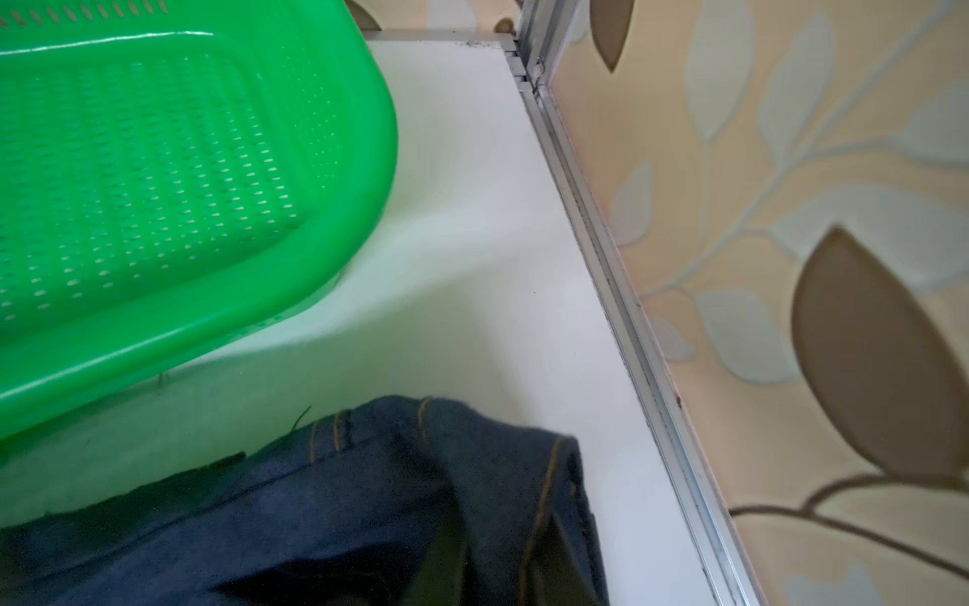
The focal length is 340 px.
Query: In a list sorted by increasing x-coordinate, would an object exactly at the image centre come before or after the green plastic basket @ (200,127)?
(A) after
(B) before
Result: A
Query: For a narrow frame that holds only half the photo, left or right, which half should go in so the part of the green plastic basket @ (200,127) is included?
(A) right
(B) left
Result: B
